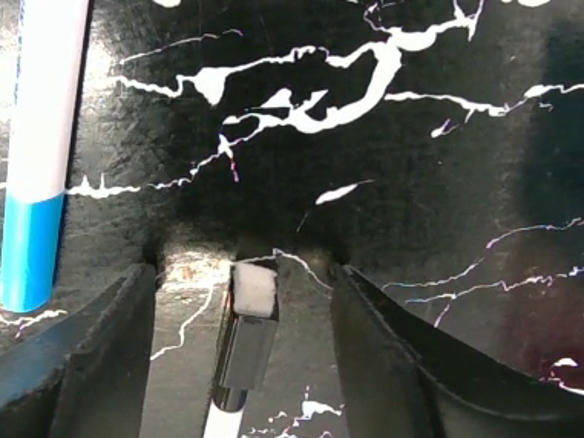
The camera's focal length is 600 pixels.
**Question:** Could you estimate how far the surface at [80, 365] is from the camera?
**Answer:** 85 mm or so.

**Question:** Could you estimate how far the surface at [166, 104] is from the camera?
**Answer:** 132 mm or so.

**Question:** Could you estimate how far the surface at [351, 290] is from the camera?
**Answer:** 127 mm or so.

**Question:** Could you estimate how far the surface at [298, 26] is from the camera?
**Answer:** 127 mm or so.

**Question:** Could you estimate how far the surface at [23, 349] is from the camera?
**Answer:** 91 mm or so.

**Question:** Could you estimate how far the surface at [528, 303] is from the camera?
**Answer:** 164 mm or so.

